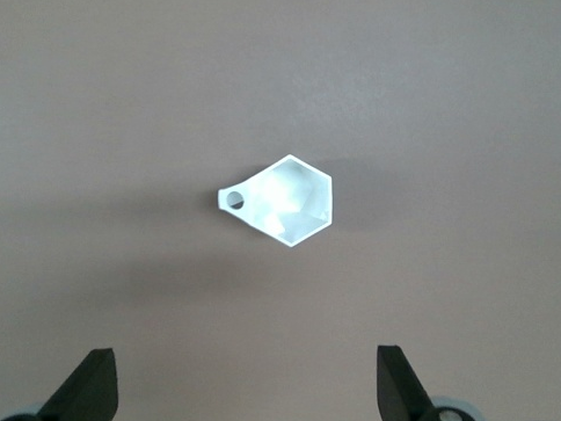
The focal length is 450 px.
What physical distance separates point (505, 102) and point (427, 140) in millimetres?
98

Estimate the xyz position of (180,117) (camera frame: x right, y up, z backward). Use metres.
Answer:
(-0.113, 0.105, -0.501)

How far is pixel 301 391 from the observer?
558 millimetres

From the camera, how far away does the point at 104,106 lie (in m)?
0.498

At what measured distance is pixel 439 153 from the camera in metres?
0.510

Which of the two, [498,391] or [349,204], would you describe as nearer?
[349,204]

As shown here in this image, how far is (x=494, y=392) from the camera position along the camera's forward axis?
1.840 ft

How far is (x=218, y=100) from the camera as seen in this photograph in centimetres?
49.8

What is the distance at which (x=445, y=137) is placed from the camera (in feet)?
1.664

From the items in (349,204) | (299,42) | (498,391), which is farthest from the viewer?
(498,391)

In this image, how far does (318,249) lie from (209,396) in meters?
0.227

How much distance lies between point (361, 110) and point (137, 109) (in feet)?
0.827

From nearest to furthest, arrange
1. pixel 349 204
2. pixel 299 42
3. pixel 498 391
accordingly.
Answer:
1. pixel 299 42
2. pixel 349 204
3. pixel 498 391

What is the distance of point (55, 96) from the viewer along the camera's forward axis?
1.626 feet

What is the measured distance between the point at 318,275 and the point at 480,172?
222 mm

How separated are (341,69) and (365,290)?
25.8 centimetres

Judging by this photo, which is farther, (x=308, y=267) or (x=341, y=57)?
(x=308, y=267)

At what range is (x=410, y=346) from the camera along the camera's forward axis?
54.9cm

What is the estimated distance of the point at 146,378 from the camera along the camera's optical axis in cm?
55.4

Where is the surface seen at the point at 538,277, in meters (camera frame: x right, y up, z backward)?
(0.307, -0.080, -0.536)

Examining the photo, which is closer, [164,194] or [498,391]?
[164,194]

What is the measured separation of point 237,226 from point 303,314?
5.21 inches

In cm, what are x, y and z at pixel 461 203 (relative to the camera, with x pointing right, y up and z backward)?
(21.0, 0.8, -52.0)
